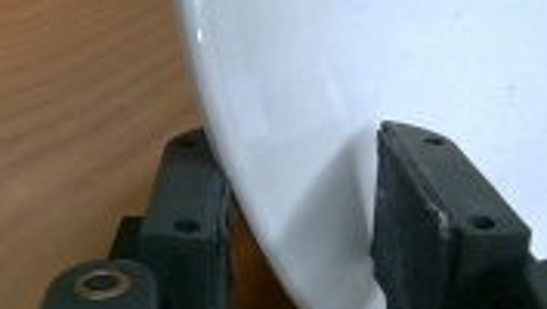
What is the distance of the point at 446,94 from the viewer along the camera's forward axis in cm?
12.8

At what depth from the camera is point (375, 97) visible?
117mm

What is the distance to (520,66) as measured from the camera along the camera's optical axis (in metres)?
0.138

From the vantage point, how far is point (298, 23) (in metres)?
0.104

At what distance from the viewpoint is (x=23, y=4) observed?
14.7 centimetres

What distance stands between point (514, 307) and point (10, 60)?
0.111 metres

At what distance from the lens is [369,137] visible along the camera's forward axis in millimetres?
115

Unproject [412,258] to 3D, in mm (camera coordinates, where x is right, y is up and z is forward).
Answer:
(18, -14, 88)

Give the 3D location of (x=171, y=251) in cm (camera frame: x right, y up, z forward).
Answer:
(-1.2, -1.2, 7.9)

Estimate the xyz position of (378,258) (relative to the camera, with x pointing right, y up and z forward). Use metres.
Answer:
(0.016, -0.016, 0.104)

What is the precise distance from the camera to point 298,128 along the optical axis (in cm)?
10.5

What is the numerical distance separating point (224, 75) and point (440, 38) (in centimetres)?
4.9

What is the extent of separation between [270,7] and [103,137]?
0.055 meters

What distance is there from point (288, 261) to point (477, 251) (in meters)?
0.033

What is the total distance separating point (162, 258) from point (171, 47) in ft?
0.278

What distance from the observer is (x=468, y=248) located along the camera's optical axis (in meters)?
0.075

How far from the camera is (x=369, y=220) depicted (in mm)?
112
